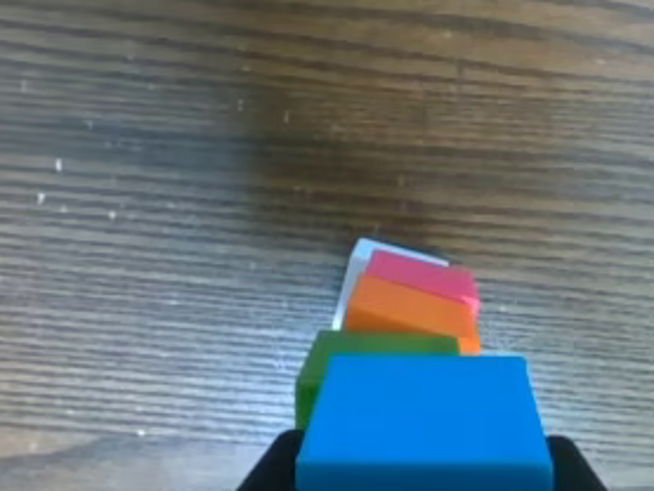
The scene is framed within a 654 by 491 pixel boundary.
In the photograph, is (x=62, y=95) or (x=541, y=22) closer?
(x=541, y=22)

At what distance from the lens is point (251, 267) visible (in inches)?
8.88

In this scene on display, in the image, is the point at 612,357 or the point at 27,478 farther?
the point at 27,478

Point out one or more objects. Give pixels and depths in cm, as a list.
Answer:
- blue cube (423, 482): 8.0 cm

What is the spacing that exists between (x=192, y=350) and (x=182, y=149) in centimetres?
5.8

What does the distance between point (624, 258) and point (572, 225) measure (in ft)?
0.058

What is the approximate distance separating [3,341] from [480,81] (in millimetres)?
157

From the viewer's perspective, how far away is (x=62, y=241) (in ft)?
0.760

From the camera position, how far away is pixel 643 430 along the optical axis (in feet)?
0.716

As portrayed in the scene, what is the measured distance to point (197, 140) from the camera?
0.727 feet

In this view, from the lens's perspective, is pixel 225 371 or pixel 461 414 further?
pixel 225 371

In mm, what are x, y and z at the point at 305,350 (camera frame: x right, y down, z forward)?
(-6, 30, 227)

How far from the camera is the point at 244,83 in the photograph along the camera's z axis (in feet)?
0.713

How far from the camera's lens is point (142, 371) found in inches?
9.24

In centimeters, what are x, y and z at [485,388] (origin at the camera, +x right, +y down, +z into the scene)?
(2.0, 1.8, 9.3)

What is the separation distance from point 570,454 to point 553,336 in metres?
0.132

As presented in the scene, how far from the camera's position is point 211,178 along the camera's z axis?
223 mm

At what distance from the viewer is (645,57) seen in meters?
0.202
